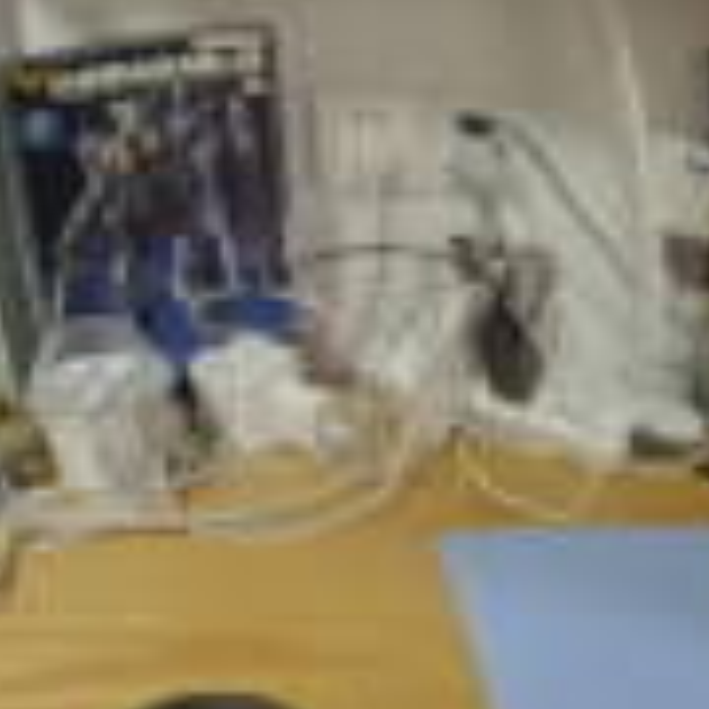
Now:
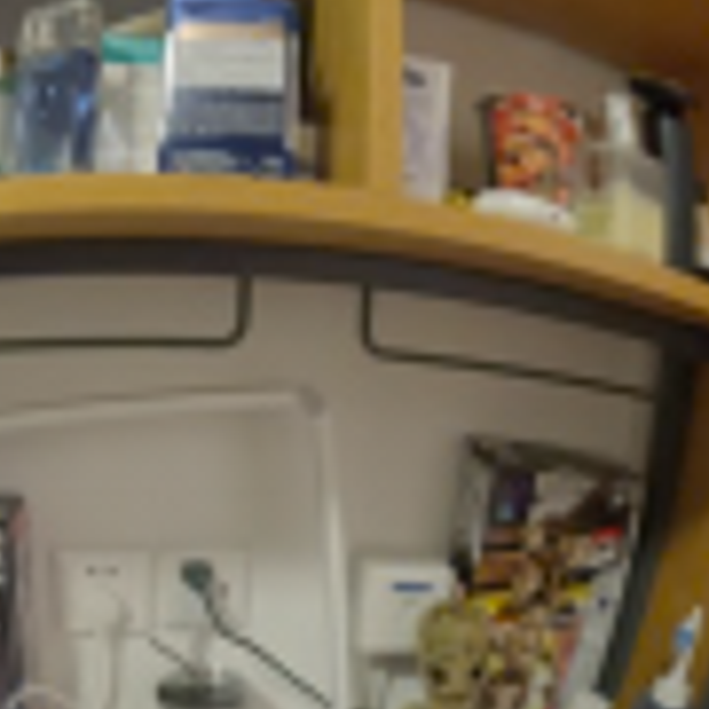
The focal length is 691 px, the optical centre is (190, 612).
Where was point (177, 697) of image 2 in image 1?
[479, 247]
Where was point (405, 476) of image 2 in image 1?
[665, 70]
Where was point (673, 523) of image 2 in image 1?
out of view
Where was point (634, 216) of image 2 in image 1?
out of view
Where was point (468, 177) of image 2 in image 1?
out of view
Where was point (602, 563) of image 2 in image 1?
out of view
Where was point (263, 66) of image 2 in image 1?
out of view
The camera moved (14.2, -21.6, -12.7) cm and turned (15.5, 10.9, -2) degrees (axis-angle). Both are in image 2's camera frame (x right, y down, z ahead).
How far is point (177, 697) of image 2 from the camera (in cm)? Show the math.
In image 1: (479, 247)
Lens distortion: too large to triangulate
Depth by eye ≈ 64.8 cm
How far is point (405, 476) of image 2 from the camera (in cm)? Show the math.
In image 1: (665, 70)
Lens distortion: too large to triangulate
Depth by eye ≈ 63.6 cm
